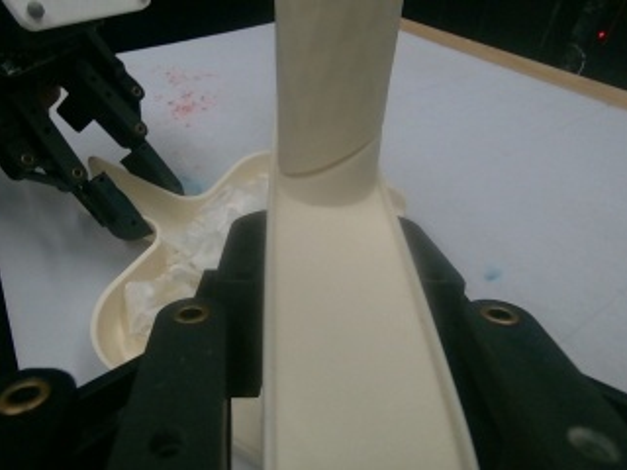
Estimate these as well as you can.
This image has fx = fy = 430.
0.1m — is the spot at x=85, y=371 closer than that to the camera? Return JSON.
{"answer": false}
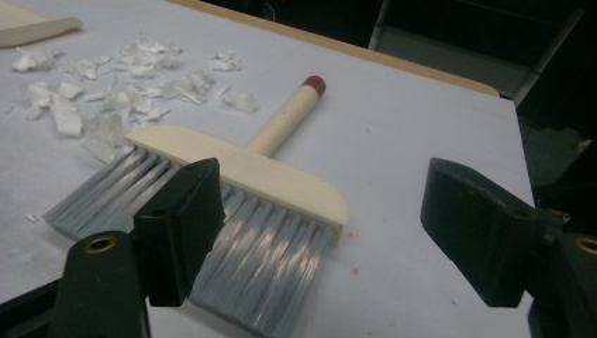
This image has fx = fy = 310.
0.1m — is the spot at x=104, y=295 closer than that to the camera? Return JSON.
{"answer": true}
